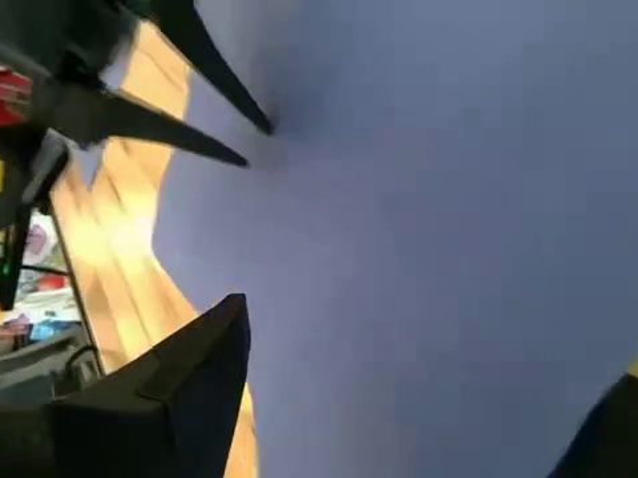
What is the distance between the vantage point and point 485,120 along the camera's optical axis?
0.144m

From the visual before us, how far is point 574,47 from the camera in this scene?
0.413 ft

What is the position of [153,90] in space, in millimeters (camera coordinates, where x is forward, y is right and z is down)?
(350, -136, -121)

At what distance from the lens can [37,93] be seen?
0.592 feet

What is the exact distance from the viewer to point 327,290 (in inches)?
7.58

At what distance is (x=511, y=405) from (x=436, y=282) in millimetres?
82

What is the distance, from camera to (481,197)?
0.471ft

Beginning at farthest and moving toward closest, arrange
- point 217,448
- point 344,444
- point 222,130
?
point 222,130
point 344,444
point 217,448

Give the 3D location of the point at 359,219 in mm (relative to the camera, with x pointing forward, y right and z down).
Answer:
(181, 17, -8)

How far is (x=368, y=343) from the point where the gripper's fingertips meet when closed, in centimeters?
7.0

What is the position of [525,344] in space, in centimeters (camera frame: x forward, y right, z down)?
(7.6, 3.6, 1.9)

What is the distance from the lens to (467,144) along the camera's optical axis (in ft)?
0.487

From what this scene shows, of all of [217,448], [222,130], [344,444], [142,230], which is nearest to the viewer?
[217,448]

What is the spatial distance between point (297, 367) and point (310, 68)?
0.144 m

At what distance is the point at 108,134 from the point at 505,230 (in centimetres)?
16.8

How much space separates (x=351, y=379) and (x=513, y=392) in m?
0.113

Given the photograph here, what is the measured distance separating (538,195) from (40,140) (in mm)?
209

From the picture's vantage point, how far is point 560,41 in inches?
5.07

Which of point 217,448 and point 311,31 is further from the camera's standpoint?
point 311,31

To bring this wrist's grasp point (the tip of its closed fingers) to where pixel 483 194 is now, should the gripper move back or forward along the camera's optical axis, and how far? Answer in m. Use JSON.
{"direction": "forward", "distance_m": 0.034}

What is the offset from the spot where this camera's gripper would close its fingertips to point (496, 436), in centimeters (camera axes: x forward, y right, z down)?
(-3.0, 2.4, 1.7)

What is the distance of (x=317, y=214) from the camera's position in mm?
200

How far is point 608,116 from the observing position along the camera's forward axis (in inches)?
4.69

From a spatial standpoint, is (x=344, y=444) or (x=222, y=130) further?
(x=222, y=130)

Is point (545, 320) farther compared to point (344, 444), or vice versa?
point (344, 444)

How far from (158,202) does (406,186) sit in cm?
22.4

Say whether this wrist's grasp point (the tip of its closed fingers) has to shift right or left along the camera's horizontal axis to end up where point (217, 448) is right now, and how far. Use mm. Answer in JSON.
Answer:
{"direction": "left", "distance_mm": 26}
